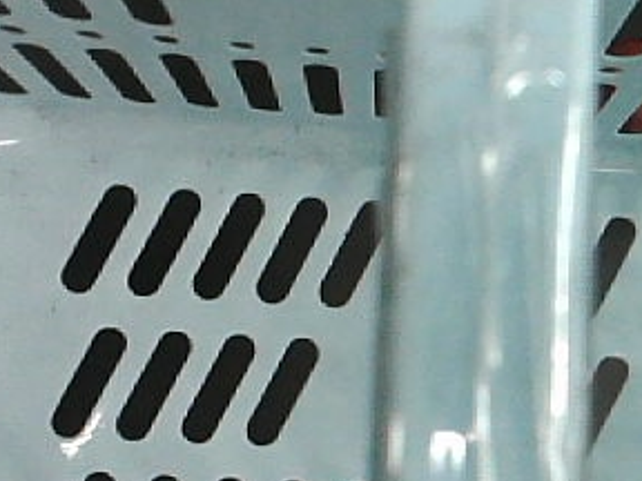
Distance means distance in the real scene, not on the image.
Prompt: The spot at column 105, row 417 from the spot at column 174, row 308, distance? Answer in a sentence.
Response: My estimate is 1.5 inches.

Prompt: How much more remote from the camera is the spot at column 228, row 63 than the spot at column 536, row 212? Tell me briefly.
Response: by 7.6 inches

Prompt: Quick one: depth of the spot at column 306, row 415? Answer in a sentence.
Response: I'd estimate 12.3 inches.

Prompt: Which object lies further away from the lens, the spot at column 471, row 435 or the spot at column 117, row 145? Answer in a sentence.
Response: The spot at column 117, row 145 is deeper.

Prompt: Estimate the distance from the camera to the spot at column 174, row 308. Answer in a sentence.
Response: I'd estimate 12.5 inches.

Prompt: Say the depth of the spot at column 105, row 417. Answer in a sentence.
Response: I'd say 12.6 inches.

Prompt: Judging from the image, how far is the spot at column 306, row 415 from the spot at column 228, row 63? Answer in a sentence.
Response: That's roughly 4.0 inches.

